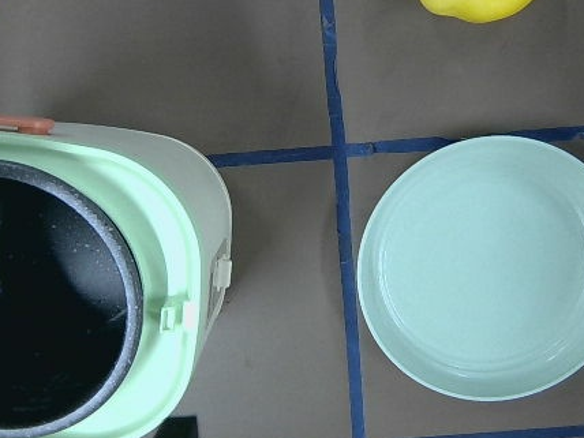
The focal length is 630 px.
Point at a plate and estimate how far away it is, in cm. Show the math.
Pixel: (494, 265)
Opposite edges: (494, 137), (494, 400)
Apparent size = 400 - 137 = 263 px
True size ≈ 20.3 cm
Depth = focal length · true size / apparent size = 630 · 20.3 / 263 = 48.6 cm
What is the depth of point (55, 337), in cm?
41.4
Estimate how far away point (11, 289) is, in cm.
41.3
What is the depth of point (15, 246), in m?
0.412
